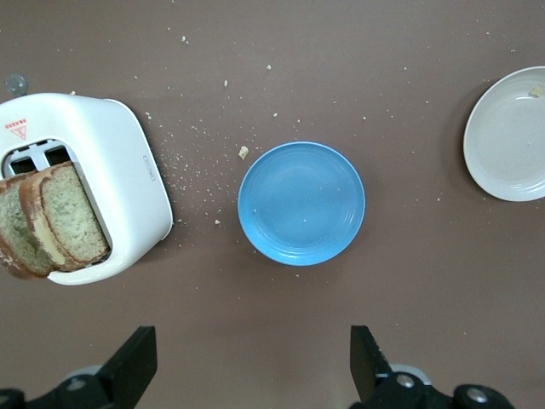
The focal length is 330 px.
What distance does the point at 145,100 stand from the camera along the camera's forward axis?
499mm

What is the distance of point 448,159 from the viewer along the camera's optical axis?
520 mm

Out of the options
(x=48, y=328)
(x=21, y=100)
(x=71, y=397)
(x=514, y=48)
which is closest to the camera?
(x=71, y=397)

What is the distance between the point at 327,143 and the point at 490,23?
0.948 ft

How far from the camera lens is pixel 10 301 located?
1.893 ft

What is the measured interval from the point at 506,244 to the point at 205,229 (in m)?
0.51

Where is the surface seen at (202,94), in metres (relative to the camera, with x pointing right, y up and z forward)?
(-0.110, 0.172, 0.497)

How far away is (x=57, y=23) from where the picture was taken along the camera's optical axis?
1.553 feet

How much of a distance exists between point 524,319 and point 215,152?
61.6 centimetres

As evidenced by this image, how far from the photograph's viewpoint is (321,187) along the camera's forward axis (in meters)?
0.52

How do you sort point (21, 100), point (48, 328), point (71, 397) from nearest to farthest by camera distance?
1. point (71, 397)
2. point (21, 100)
3. point (48, 328)

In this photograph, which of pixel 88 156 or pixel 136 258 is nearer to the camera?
pixel 88 156

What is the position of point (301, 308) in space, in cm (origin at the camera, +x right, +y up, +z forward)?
(4.7, -17.8, 58.2)

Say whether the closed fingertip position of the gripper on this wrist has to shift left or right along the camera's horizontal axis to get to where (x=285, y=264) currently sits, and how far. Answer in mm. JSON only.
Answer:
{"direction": "right", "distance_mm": 28}

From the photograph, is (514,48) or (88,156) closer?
(88,156)

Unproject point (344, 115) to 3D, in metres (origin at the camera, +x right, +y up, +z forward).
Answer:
(0.106, 0.142, 0.505)

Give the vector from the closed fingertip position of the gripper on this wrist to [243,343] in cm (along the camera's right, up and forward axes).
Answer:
(-4.7, -18.5, 43.4)

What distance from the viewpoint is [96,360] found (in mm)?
607

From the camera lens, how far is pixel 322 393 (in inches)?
24.57

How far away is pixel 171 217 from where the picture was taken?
20.70 inches

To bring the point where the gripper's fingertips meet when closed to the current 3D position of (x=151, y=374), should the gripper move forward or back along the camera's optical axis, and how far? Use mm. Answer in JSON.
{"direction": "back", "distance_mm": 22}

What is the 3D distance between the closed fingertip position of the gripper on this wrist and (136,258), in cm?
29.9

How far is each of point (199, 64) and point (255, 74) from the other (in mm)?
85

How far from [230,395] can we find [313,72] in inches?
23.37

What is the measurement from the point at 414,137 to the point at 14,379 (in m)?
0.83

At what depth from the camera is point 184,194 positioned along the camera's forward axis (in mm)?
533

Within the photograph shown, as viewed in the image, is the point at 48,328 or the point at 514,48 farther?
the point at 48,328
